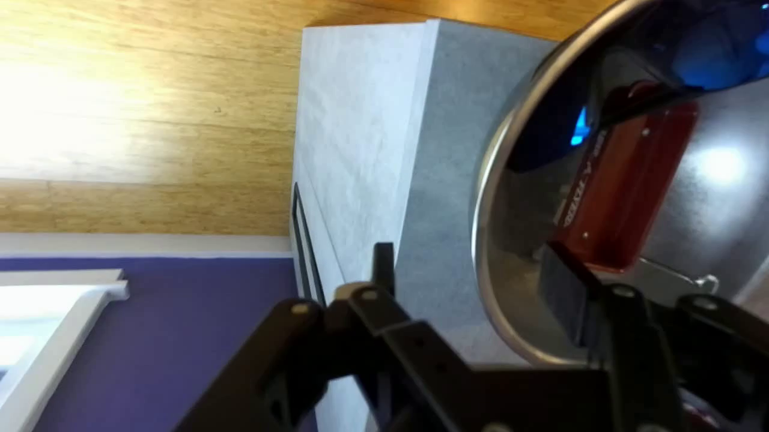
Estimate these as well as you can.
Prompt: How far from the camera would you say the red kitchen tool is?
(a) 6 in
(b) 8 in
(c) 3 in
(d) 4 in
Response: b

